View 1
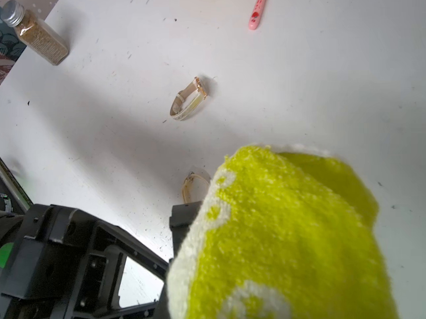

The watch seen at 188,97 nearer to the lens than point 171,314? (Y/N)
N
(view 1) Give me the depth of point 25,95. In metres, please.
The depth is 0.460m.
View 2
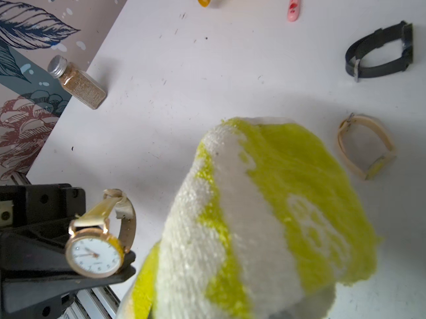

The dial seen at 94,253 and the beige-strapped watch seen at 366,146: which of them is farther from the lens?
The beige-strapped watch sits farther back.
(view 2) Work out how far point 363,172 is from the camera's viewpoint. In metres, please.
The depth is 0.263m.
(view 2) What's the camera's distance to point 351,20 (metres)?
Close to 0.349m.
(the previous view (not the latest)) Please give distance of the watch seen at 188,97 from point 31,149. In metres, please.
About 0.360m, straight-line.
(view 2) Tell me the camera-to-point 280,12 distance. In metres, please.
Looks like 0.396m.
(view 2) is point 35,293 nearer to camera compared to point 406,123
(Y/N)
Y
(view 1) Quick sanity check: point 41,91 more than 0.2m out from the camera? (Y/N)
Y
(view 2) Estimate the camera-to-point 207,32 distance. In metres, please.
Roughly 0.442m.
